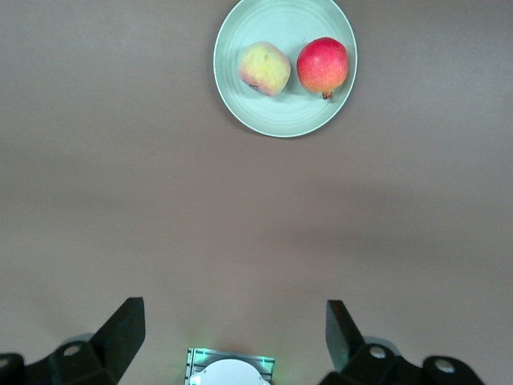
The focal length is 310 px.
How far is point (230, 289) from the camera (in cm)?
63.6
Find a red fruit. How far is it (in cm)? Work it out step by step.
Position in the image: (323, 63)
Edge pixels: (299, 52), (345, 78)
Span in pixels = sqrt((345 - 299)^2 + (78 - 52)^2) = 53 px
Physical span: about 7.7 cm
Depth = focal length * physical span / span in pixels = 310 * 7.7 / 53 = 45.0 cm
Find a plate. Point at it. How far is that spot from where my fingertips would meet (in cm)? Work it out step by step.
Where the fingertips would meet: at (238, 306), depth: about 16.4 cm
Plate: at (289, 24), depth: about 48.9 cm
Ahead = object depth - fingertip depth = 48.9 - 16.4 = 32.5 cm
Right of the fingertips: about 6.0 cm
Down from the fingertips: about -32.8 cm
Distance = sqrt(ahead^2 + right^2 + down^2) = sqrt(32.5^2 + 6.0^2 + (-32.8)^2) = 46.6 cm
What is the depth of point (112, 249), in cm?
61.0
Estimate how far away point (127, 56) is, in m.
0.51
